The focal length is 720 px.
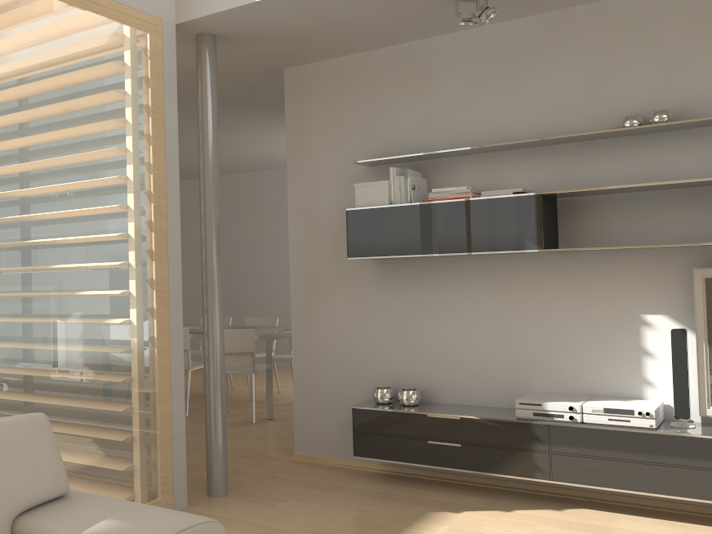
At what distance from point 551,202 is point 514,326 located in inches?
29.2

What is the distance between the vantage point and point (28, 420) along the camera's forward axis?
2.31m

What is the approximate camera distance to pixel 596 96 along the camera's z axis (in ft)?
12.9

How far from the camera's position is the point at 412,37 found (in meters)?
4.44

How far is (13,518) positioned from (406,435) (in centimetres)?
247

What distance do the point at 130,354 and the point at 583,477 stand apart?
2387 mm

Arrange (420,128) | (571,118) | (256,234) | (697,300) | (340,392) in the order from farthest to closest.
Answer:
(256,234), (340,392), (420,128), (571,118), (697,300)

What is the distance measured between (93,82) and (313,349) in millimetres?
2251

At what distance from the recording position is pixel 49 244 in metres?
3.30

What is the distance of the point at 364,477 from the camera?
4.52 m

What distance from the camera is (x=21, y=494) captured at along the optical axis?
2170 mm

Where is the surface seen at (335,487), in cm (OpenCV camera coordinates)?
(-12, 131, 431)

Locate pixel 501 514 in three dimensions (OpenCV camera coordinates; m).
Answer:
(0.75, 1.28, 3.78)

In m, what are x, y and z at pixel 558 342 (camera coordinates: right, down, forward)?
(1.12, 0.42, 4.07)

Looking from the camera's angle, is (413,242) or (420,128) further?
(420,128)

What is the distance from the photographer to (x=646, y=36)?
3.82m

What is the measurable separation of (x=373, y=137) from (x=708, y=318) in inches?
87.1

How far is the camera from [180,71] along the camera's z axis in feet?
16.3

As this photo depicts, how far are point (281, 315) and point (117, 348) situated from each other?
20.1 feet

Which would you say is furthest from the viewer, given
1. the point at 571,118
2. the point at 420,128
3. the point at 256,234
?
the point at 256,234

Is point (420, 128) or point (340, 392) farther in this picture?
point (340, 392)

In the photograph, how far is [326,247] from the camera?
4.84 m
